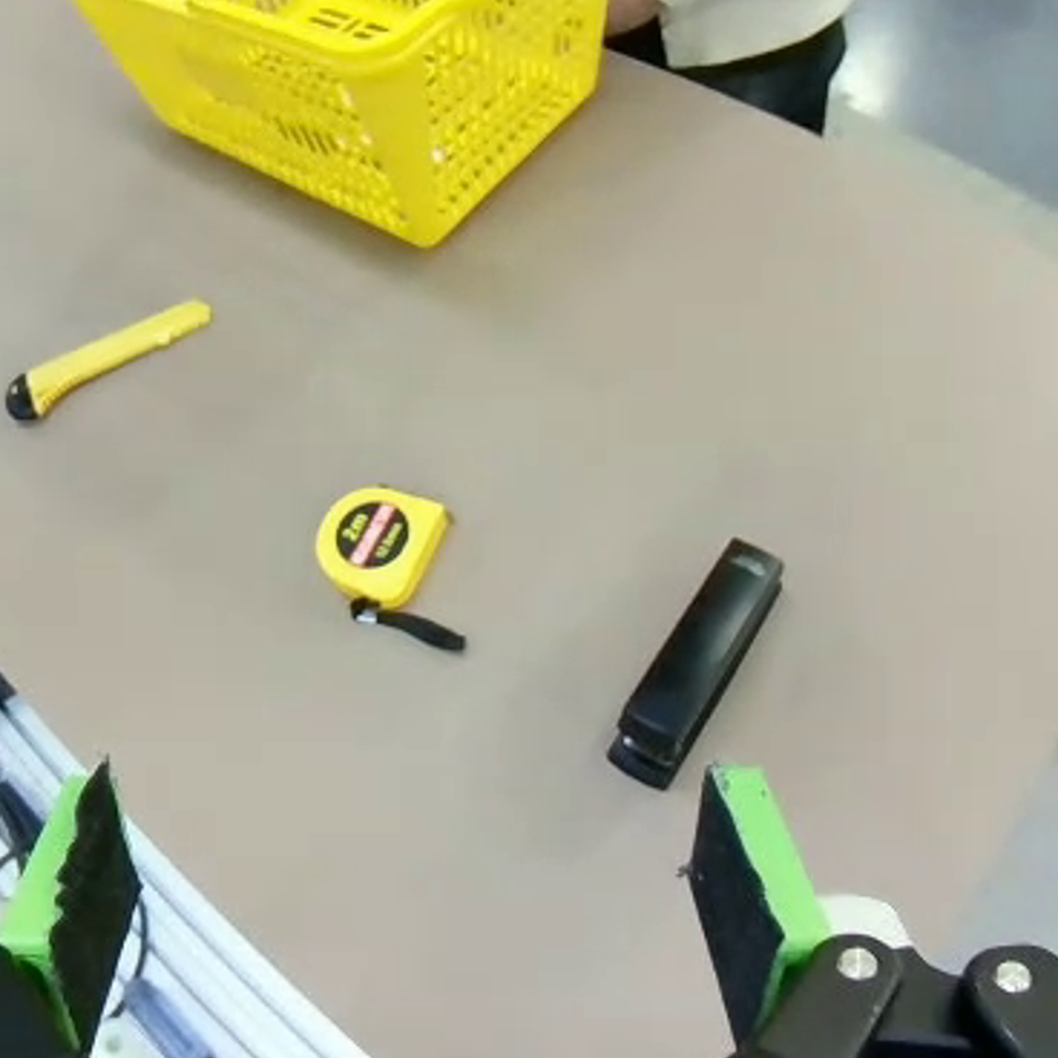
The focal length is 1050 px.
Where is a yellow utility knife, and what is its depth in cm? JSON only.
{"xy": [58, 378], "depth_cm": 64.3}
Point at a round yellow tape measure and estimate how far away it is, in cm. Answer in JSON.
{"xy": [378, 541], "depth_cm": 52.9}
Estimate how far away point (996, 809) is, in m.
0.42
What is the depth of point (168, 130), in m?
0.77
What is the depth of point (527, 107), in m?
0.62
